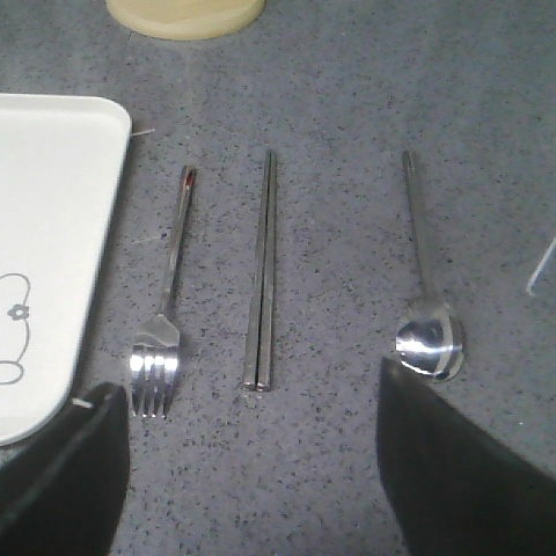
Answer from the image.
If the shiny silver fork at 154,358 were nudged slightly leftward in the image, would it get farther sideways from the spoon at 430,336?
1) yes
2) no
1)
Should a stitched panorama frame go on the left or right edge to reveal more space on the shiny silver fork at 154,358's side of the gripper?
1) right
2) left
2)
If the image were rotated 180 degrees, which side would the spoon at 430,336 be on, left or right?
1) left
2) right
1)
